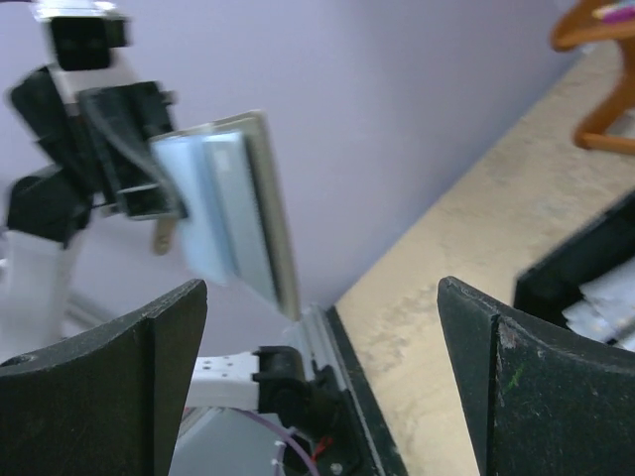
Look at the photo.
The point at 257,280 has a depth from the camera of 21.0 cm.
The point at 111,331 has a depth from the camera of 9.2 cm.
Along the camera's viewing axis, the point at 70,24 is 26.9 cm out.
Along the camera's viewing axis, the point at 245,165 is 18.0 cm out.
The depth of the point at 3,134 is 61.7 cm.
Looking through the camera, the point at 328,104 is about 70.5 cm away.
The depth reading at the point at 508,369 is 9.3 cm.
